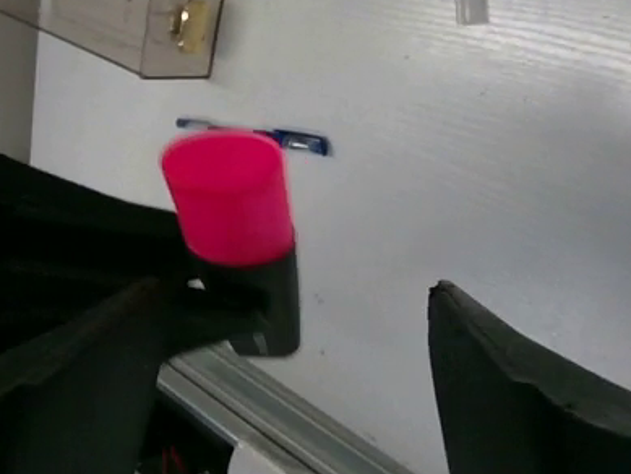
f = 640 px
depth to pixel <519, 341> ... 10.4 centimeters
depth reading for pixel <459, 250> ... 38.7 centimeters
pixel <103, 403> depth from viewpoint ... 11.0 centimeters
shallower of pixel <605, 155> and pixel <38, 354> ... pixel <38, 354>
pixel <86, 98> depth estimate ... 59.3 centimeters
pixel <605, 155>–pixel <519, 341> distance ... 25.7 centimeters
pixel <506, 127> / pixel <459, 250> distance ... 7.9 centimeters
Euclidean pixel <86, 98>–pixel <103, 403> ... 53.9 centimeters
